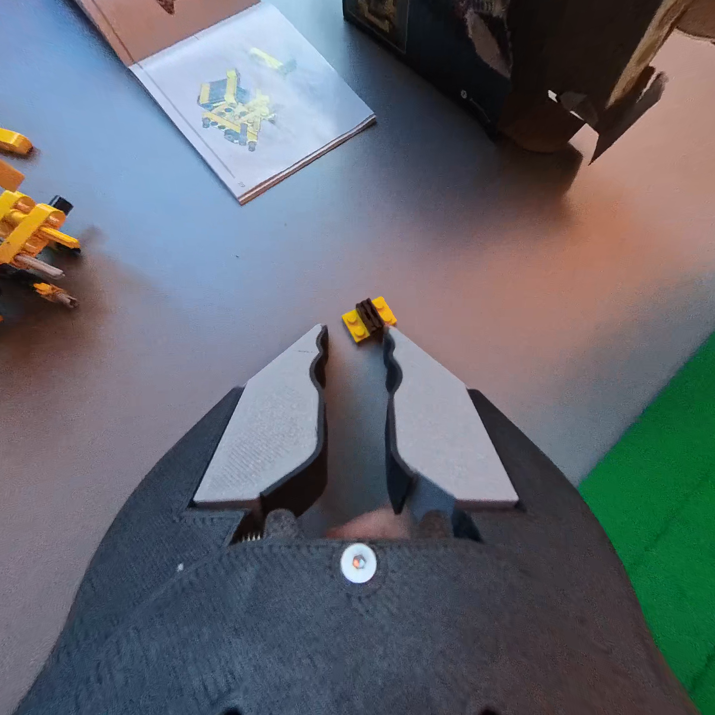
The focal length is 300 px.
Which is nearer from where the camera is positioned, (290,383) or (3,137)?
(290,383)

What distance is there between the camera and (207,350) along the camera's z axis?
0.150m

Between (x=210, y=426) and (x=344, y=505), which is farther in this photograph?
(x=344, y=505)

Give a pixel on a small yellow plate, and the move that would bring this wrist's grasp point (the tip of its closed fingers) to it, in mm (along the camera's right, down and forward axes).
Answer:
[354,323], offset (-1, -4, 1)

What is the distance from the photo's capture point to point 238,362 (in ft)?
0.489

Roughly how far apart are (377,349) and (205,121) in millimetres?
170

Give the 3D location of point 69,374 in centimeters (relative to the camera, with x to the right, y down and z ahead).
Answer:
(-13.9, 0.8, 14.4)

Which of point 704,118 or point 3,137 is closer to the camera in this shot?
point 3,137

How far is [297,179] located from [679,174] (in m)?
0.237

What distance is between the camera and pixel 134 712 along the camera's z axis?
0.118ft

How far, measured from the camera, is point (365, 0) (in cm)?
18.5

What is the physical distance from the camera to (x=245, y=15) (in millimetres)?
198

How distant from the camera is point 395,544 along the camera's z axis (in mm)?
53

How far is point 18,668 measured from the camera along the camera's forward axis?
0.385ft

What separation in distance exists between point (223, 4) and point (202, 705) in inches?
12.60

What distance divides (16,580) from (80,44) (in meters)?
0.300

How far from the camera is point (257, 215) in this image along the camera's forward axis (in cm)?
16.8

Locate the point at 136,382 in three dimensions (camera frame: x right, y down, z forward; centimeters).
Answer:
(-10.7, 1.2, 14.5)
